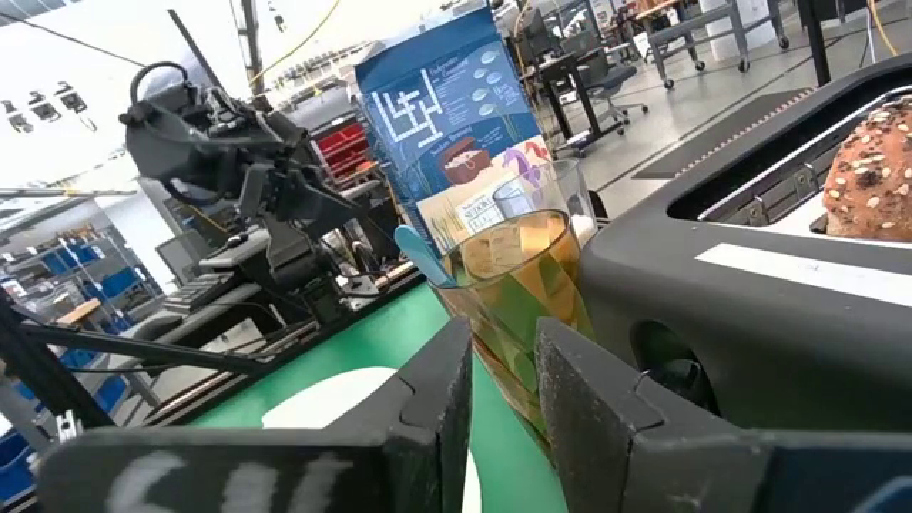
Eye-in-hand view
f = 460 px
Question: Should the hand be moved left or right to match up with the seeded brown bagel seen at x=869, y=180?
Answer: right

Question: How far in front of the tool tip does the seeded brown bagel seen at x=869, y=180 sit along the gripper's axis, ignoring sideways offset?
Answer: 2.5 inches

Question: Which vertical way does the arm shift, in its camera's picture, to aim straight at the seeded brown bagel seen at x=869, y=180?
Answer: up

